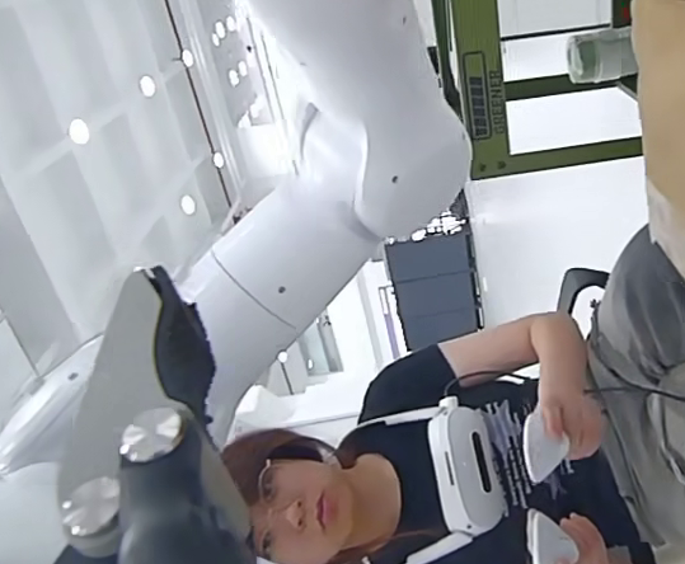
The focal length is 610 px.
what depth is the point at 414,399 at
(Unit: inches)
Looks like 36.0 in.

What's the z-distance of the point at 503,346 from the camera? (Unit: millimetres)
I'd say 883 mm.

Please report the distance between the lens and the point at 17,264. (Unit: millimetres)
That's 5095 mm.

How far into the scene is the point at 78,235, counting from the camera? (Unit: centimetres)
Maybe 560.4 cm.

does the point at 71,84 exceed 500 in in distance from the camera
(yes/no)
no

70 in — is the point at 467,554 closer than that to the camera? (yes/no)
yes

